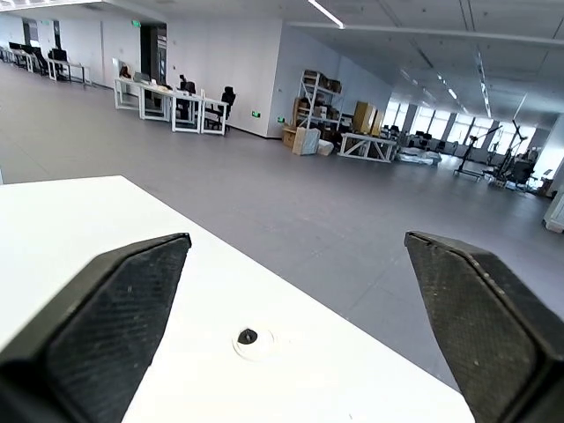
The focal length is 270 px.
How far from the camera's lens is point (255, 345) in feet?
1.133

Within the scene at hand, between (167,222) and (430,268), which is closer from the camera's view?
(430,268)

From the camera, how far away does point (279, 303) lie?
42.3 centimetres

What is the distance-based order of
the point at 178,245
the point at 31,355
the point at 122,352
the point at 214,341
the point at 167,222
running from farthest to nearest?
the point at 167,222, the point at 214,341, the point at 178,245, the point at 122,352, the point at 31,355

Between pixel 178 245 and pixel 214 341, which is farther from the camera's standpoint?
pixel 214 341

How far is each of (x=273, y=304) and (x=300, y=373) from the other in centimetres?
11.4

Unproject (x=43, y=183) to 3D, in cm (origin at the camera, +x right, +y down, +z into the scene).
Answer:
(-58.5, -9.5, 62.6)

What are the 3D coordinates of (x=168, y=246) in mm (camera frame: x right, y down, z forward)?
(-41, 7, 87)

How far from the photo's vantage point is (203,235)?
564mm

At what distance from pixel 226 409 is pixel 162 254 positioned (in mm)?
264

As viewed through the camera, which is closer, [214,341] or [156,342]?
[156,342]

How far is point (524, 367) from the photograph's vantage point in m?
0.054

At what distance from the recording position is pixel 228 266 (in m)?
0.482

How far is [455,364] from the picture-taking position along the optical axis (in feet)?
0.239

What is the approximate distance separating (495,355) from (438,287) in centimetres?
2.2

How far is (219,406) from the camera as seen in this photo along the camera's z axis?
275 mm

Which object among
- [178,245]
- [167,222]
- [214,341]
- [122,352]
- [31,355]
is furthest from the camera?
[167,222]

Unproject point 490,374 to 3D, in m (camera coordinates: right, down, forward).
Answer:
(0.045, 0.034, 0.061)

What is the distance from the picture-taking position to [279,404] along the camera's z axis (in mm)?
290

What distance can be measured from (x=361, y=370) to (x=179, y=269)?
1.083 ft

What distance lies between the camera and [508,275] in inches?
2.47

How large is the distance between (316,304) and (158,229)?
35.5 cm
